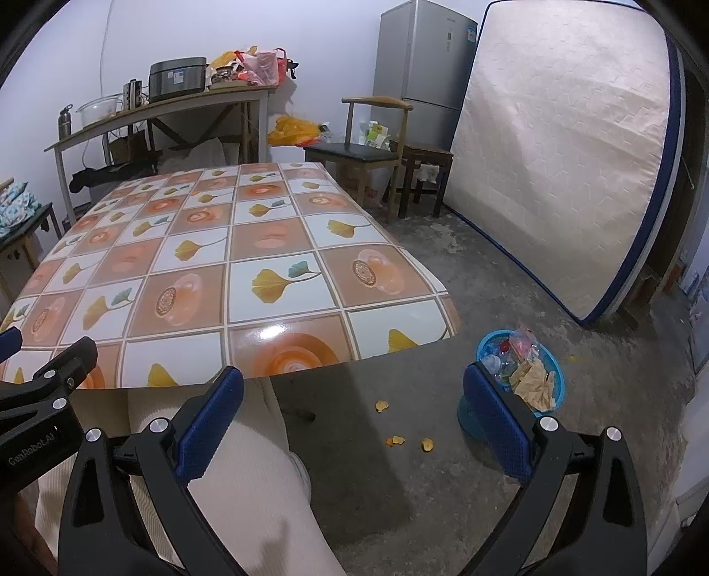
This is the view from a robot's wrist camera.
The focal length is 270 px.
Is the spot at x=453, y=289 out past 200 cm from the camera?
No

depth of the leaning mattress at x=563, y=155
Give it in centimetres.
It's 93.9 cm away.

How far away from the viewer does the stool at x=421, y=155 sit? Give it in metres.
I'd estimate 1.383 m.

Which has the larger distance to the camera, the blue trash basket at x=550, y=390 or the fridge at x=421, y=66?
The fridge is the more distant one.

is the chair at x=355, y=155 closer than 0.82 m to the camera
No

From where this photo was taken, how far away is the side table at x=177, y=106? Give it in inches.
29.4 in or so.

